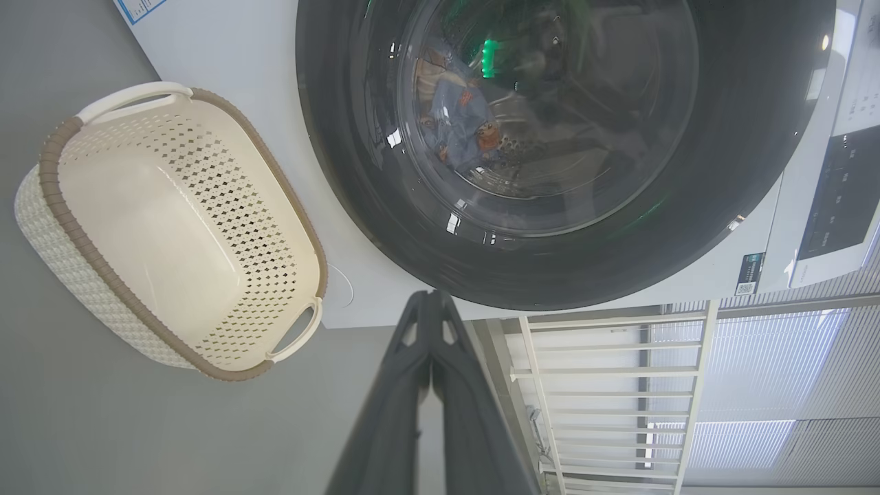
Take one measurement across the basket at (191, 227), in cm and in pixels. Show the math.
True span: about 23.8 cm
Edge pixels: (86, 307), (276, 163)
Span in the image = sqrt((276 - 86)^2 + (307 - 163)^2) = 238 px
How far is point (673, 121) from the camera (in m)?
0.316
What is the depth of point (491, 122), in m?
0.457
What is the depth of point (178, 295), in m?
0.415
